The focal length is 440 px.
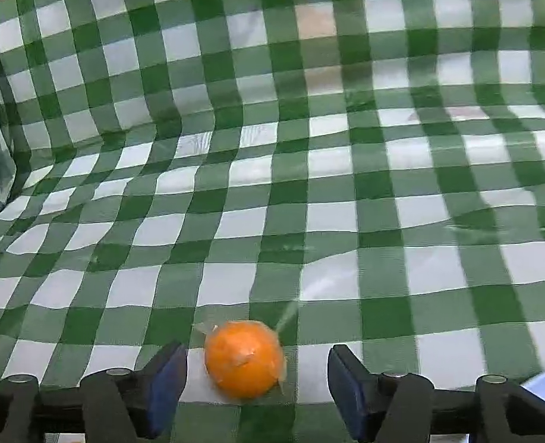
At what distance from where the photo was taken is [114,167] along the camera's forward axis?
0.406 metres

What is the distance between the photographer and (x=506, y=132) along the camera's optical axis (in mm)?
315

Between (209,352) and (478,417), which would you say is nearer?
(478,417)

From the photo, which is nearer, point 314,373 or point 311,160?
point 314,373

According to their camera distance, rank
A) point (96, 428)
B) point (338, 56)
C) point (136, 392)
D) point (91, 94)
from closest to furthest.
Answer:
point (96, 428)
point (136, 392)
point (338, 56)
point (91, 94)

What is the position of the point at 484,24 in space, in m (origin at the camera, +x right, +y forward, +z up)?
(0.189, 0.337, 0.178)

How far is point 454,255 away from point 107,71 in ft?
1.140

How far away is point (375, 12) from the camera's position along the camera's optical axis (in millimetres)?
350

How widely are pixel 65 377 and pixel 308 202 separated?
0.195 meters

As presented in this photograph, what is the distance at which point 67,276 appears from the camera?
28.8cm

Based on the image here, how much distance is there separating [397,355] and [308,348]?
4.6cm

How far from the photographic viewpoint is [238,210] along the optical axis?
316 millimetres

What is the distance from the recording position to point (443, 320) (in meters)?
0.214

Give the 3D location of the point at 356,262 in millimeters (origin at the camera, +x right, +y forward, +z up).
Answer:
(49, 254, -23)

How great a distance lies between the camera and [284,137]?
376 millimetres

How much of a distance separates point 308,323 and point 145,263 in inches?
4.71

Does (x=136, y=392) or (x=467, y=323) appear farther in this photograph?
(x=467, y=323)

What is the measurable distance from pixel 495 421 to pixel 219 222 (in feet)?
0.838

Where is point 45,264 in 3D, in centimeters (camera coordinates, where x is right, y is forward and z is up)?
(-17.1, 30.3, -3.1)

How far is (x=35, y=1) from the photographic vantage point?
356mm

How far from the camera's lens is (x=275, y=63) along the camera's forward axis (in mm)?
381

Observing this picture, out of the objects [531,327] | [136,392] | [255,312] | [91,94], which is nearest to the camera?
[136,392]

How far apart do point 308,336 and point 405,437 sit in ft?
0.523
